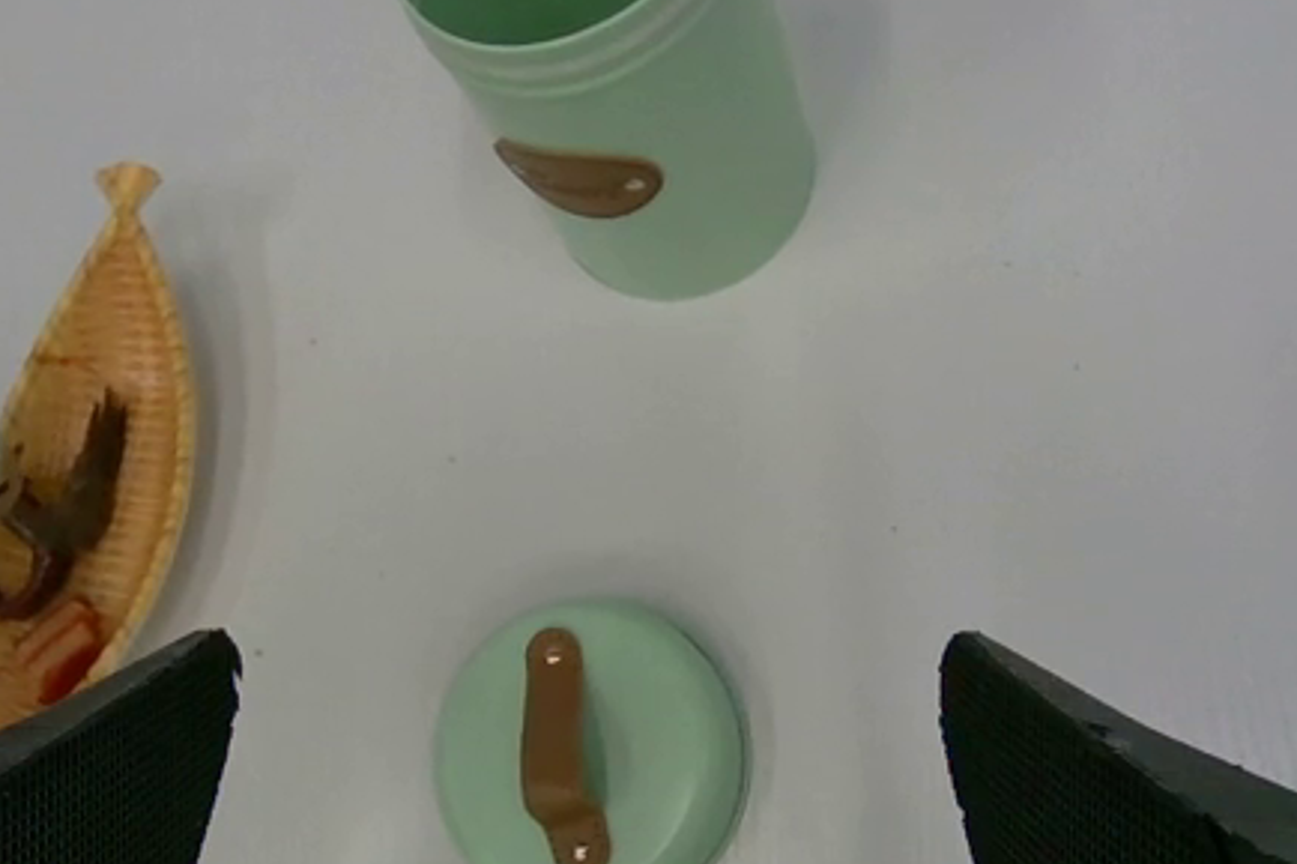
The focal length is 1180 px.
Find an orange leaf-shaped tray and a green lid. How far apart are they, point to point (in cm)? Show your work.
Orange leaf-shaped tray: pixel (112, 336), depth ≈ 50.0 cm
Green lid: pixel (629, 754), depth ≈ 37.9 cm
Difference across the image ≈ 26.6 cm
Depth difference = 50.0 − 37.9 = 12.1 cm
Straight-line distance = √(difference across the image² + depth difference²) = √(26.6² + 12.1²) = 29.2 cm
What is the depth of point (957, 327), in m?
0.415
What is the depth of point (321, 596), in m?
0.459
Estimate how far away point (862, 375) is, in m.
0.420
